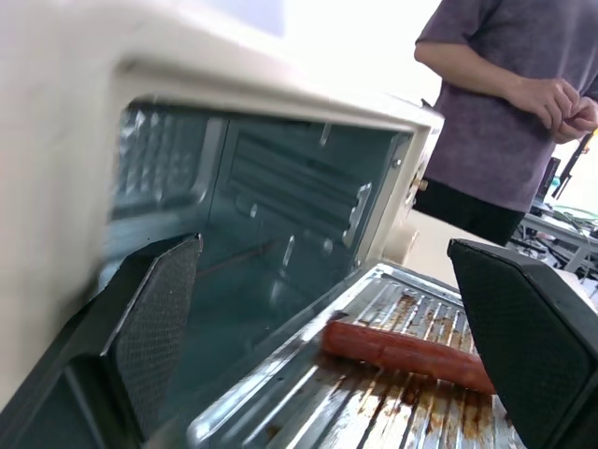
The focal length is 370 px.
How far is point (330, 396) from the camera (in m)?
0.20
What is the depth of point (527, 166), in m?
0.87
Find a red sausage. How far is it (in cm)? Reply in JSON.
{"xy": [393, 351], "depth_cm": 21.9}
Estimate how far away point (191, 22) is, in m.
0.09
